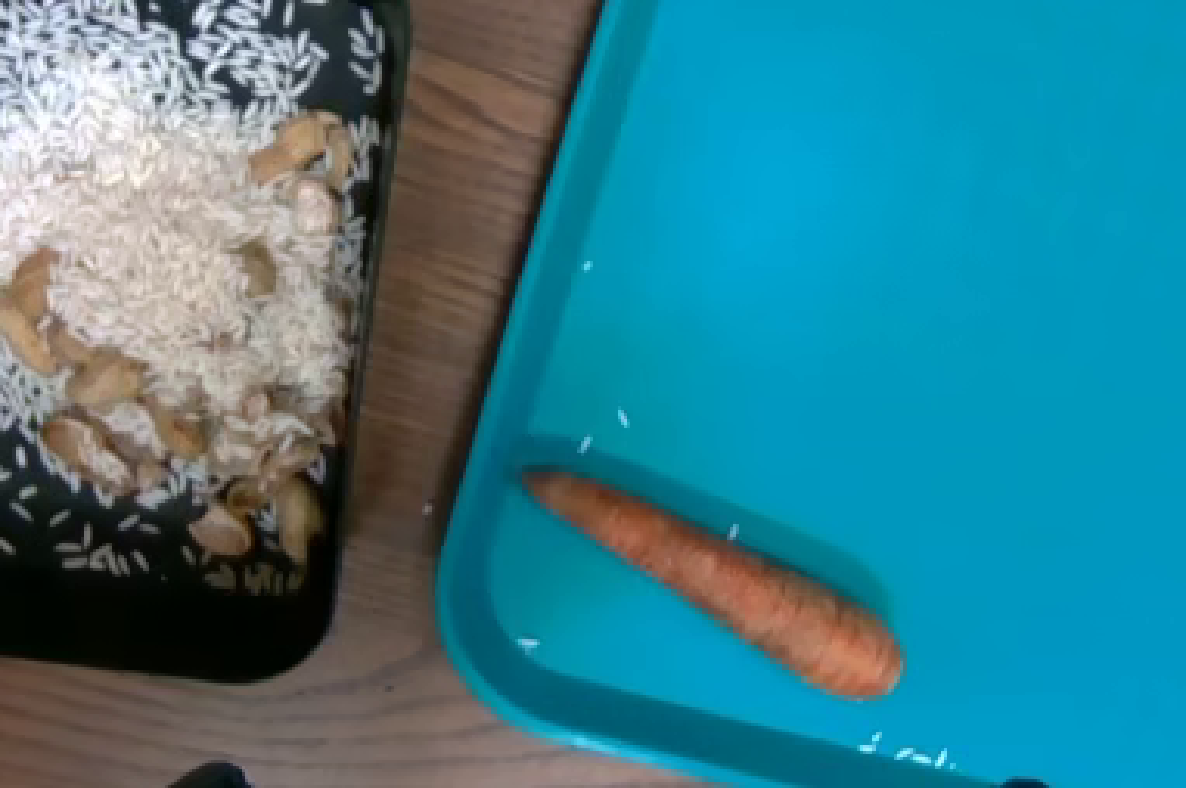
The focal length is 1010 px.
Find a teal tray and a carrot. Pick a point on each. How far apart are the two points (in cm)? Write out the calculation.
Teal tray: pixel (1066, 286), depth ≈ 29.6 cm
Carrot: pixel (777, 609), depth ≈ 28.5 cm
Difference across the image ≈ 12.7 cm
Depth difference = 29.6 - 28.5 = 1.1 cm
Total distance = sqrt(difference across the image^2 + depth difference^2) = sqrt(12.7^2 + 1.1^2) = 12.7 cm
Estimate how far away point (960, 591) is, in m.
0.313
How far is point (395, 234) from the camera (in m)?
0.277
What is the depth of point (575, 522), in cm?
28.4
